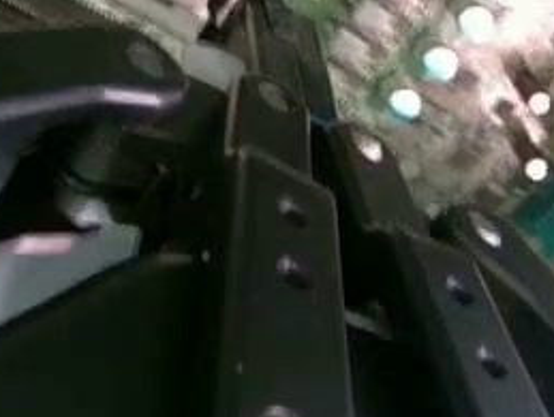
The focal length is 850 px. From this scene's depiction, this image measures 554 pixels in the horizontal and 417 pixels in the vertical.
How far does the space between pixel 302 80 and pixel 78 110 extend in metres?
0.05

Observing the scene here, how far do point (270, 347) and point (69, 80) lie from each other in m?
0.04

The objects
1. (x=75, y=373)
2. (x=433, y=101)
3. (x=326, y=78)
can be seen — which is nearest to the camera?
(x=75, y=373)

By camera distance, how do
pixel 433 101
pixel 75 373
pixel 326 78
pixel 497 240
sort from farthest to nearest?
pixel 433 101 → pixel 326 78 → pixel 497 240 → pixel 75 373

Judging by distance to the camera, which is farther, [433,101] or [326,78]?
[433,101]

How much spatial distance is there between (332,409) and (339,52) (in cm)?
16.0

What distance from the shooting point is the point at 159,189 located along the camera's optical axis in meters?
0.12

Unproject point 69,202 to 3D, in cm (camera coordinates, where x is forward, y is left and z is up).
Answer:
(11.1, 2.7, 0.1)

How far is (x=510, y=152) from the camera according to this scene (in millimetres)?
256

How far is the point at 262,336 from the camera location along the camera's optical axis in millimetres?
78

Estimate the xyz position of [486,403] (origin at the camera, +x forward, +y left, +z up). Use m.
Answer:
(0.084, -0.019, -0.018)

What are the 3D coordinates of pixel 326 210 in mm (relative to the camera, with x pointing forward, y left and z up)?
(101, -6, 0)

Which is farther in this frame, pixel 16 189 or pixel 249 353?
pixel 16 189

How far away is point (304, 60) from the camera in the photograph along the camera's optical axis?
5.87 inches

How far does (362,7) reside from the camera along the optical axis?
8.54 inches

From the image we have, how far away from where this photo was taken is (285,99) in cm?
12.6

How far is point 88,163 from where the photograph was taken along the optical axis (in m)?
0.11

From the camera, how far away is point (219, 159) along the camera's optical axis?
106mm

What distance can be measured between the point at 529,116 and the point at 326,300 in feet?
0.59

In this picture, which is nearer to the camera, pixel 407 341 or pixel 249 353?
pixel 249 353

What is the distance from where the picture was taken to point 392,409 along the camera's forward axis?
8.8cm
